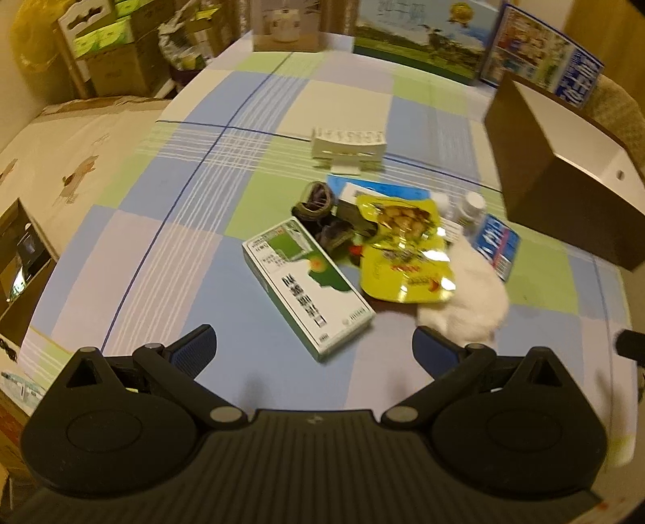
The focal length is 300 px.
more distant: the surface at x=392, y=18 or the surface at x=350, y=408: the surface at x=392, y=18
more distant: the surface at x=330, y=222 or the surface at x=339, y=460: the surface at x=330, y=222
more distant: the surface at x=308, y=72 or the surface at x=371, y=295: the surface at x=308, y=72
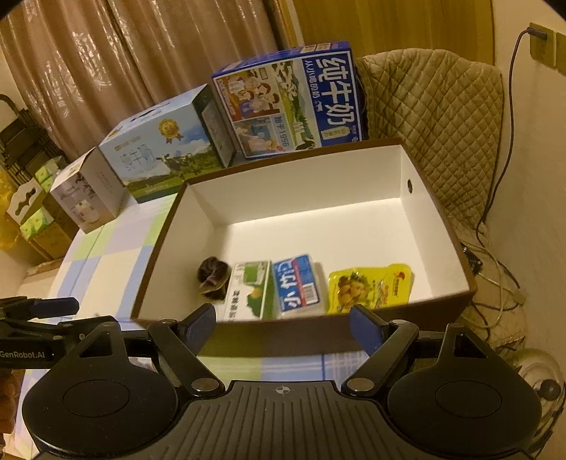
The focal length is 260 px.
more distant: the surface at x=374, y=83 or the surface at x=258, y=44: the surface at x=258, y=44
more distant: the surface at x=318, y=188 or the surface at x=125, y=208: the surface at x=125, y=208
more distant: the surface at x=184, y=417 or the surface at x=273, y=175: the surface at x=273, y=175
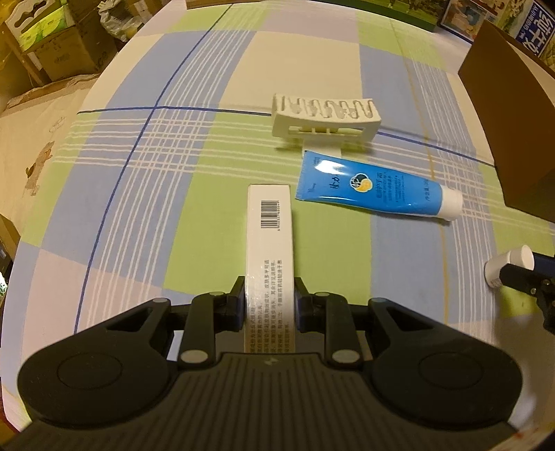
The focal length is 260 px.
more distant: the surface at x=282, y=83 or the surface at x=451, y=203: the surface at x=282, y=83
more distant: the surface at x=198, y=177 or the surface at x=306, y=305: the surface at x=198, y=177
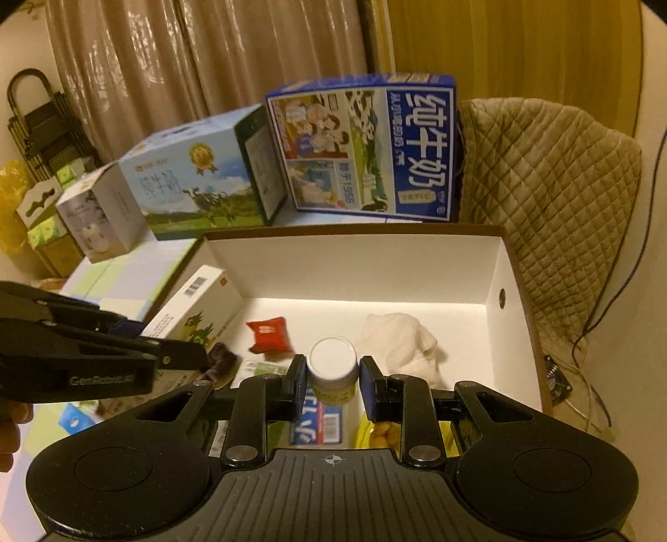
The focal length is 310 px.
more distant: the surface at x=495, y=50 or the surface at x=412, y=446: the surface at x=495, y=50
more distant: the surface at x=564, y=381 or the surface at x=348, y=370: the surface at x=564, y=381
